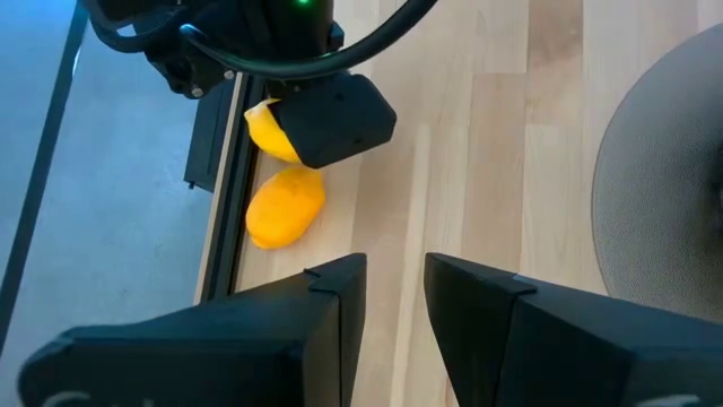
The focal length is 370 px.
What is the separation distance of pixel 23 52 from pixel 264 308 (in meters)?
2.08

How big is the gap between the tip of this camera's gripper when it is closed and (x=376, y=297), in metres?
0.21

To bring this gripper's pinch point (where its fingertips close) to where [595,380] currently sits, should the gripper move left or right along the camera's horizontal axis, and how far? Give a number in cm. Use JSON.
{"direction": "right", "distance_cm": 1.7}

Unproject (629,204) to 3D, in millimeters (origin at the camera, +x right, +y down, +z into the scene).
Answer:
(216, -2, 294)

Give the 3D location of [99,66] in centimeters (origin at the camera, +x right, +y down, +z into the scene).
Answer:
(-103.5, -55.1, 141.5)

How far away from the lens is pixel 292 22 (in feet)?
0.67

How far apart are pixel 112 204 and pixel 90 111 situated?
0.40m

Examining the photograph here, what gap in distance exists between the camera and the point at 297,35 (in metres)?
0.21

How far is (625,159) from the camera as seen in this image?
0.991 ft

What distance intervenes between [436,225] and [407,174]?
0.05 m

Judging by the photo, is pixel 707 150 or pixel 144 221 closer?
pixel 707 150

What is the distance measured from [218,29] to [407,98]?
0.612ft

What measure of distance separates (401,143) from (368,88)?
0.371 feet

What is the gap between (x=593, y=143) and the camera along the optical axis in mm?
309

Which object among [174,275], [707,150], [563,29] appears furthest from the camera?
[174,275]

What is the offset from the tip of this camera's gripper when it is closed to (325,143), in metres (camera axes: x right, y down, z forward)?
(-0.032, -0.056, 0.103)

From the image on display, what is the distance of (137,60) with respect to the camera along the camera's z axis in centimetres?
139.8

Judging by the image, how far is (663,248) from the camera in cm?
28.4

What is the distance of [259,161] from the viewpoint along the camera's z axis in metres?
0.35

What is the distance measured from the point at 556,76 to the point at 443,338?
1.040ft

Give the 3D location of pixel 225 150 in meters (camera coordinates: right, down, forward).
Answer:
(-0.131, -0.053, 0.343)

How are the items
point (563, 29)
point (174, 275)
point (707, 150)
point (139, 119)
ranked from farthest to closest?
point (139, 119) > point (174, 275) > point (563, 29) > point (707, 150)

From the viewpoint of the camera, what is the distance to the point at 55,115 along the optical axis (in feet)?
4.57

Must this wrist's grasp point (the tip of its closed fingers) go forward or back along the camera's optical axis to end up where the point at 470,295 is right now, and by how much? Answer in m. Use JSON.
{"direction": "back", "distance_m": 0.031}

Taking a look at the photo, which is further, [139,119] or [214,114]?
[139,119]

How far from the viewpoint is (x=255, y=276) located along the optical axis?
32.5 centimetres

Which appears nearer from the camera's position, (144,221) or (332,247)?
(332,247)
